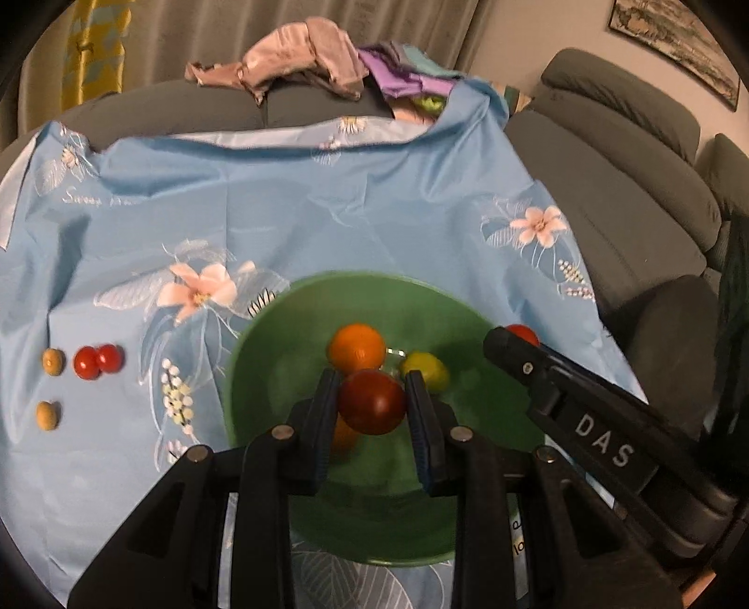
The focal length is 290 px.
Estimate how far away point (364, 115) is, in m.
0.495
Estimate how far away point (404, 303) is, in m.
0.244
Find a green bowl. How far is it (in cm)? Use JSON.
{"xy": [373, 515], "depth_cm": 15.9}
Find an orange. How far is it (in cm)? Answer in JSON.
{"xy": [357, 345], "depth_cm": 22.7}
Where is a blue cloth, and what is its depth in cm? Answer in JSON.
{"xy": [365, 204], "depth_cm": 44.3}
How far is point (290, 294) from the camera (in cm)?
19.1
